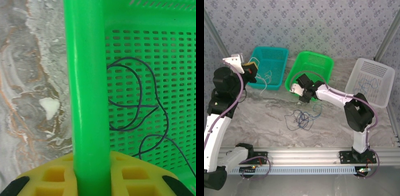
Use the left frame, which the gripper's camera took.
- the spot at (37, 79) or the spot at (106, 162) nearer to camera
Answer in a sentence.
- The nearer one is the spot at (106, 162).
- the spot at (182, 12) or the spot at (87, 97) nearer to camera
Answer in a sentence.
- The nearer one is the spot at (87, 97).
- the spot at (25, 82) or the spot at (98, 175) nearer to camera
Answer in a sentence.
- The nearer one is the spot at (98, 175).
